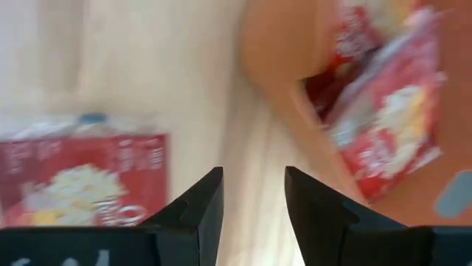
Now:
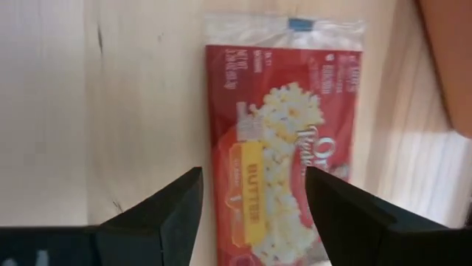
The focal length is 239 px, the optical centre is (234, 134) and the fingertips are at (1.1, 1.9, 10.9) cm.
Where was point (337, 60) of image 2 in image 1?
[134, 144]
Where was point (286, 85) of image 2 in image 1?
[77, 167]
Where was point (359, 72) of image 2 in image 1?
[165, 151]
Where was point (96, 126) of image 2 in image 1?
out of view
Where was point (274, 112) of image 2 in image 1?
[66, 188]
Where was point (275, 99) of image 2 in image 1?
[65, 178]
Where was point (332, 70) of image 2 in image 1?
[130, 152]
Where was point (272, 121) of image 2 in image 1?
[65, 195]
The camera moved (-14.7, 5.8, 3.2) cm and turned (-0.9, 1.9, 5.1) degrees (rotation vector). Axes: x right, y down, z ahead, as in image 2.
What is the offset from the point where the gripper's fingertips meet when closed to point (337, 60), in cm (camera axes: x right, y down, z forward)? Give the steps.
Match in image 1: (134, 144)
Lens distortion: small
Corrected for the turn = (134, 144) rotated by (0.9, -1.9, -5.1) degrees = (126, 150)
Shift in x = 126 - 337 = -211 px
Pixels from centre = 126 - 234 = -108 px
Depth = (focal length · move right - pixels from centre · move ahead) / shift = (239 · (-14.7) - (-108) · 3.2) / (-211) = (-3513.3 - (-345.6)) / (-211) = -3167.7 / (-211) = 15.0 cm
Right of the camera = (x - centre x) · depth / focal length = (337 - 234) · 15.0 / 239 = 6.5 cm
Down from the camera = (y - centre y) · depth / focal length = (60 - 134) · 15.0 / 239 = -4.6 cm
From the fingertips = (right, down, depth) - fingertips = (6.5, -4.6, 15.0) - (1.1, 1.9, 10.9) = (5.4, -6.5, 4.1) cm
Would closing now pinch that exact spot? no
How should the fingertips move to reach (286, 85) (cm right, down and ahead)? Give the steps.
Match in image 1: (77, 167)
Lens distortion: small
Corrected for the turn = (77, 167) rotated by (0.9, -1.9, -5.1) degrees = (69, 178)
Shift in x = 69 - 286 = -217 px
Pixels from centre = 69 - 234 = -165 px
Depth = (focal length · move right - pixels from centre · move ahead) / shift = (239 · (-14.7) - (-165) · 3.2) / (-217) = (-3513.3 - (-528)) / (-217) = -2985.3 / (-217) = 13.8 cm
Right of the camera = (x - centre x) · depth / focal length = (286 - 234) · 13.8 / 239 = 3.0 cm
Down from the camera = (y - centre y) · depth / focal length = (85 - 134) · 13.8 / 239 = -2.8 cm
From the fingertips = (right, down, depth) - fingertips = (3.0, -2.8, 13.8) - (1.1, 1.9, 10.9) = (1.9, -4.7, 2.9) cm
Would closing now pinch that exact spot? no
